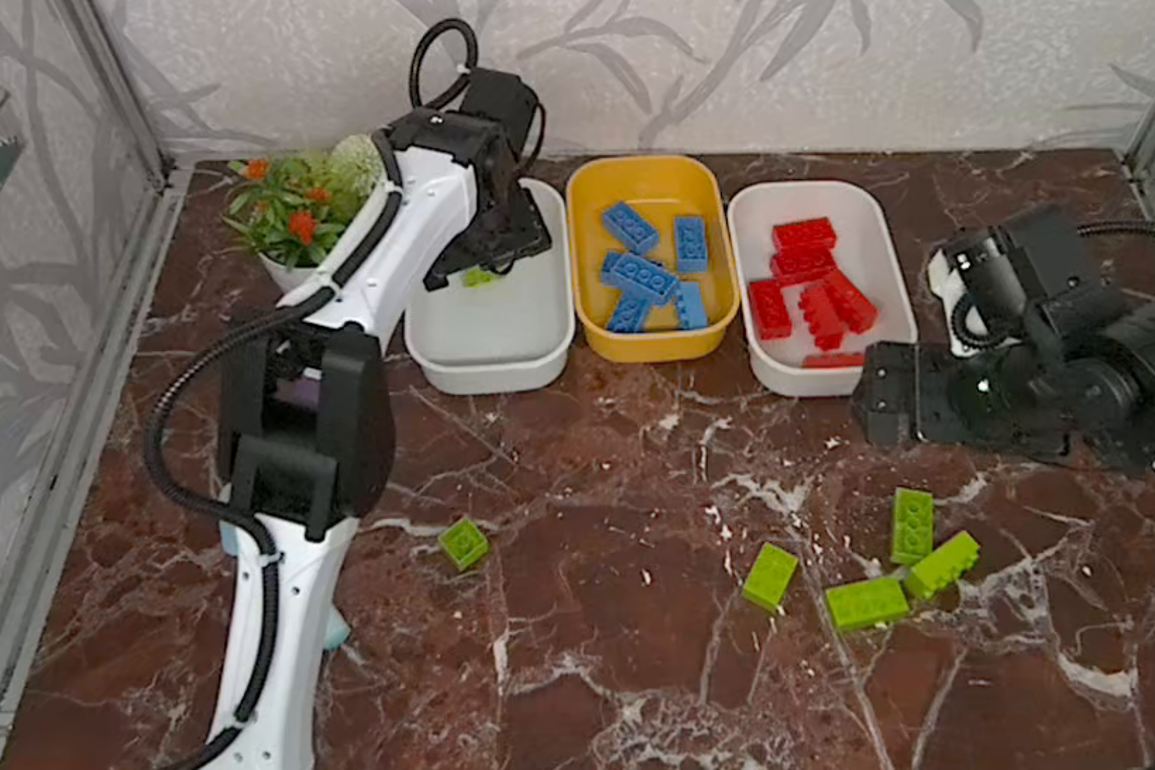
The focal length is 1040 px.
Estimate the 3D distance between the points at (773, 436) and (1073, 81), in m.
0.57
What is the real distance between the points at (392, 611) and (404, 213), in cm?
38.7
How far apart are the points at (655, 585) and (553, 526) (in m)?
0.11
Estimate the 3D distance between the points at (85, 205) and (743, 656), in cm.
83.2
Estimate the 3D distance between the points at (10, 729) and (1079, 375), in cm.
84.7
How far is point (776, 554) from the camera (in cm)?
90.8
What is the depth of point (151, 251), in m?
1.17
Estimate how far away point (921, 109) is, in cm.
123.0
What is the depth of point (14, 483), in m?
1.00
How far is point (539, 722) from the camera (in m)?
0.83
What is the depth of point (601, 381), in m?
1.04
